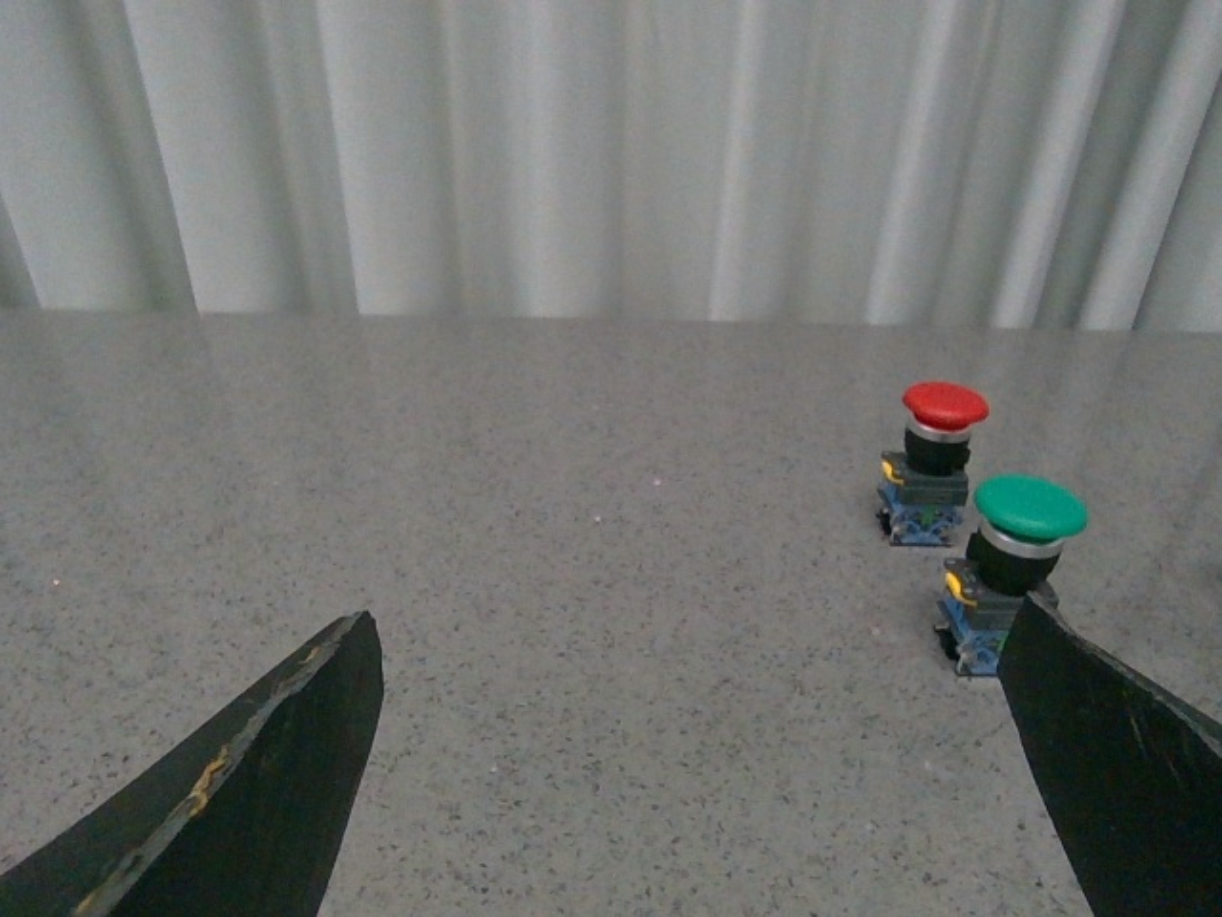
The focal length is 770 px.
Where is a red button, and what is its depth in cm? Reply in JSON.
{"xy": [944, 405], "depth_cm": 35.2}
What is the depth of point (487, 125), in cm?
61.9
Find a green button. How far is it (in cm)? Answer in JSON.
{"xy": [1028, 507], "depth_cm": 27.9}
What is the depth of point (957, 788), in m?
0.26
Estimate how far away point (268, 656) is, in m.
0.31
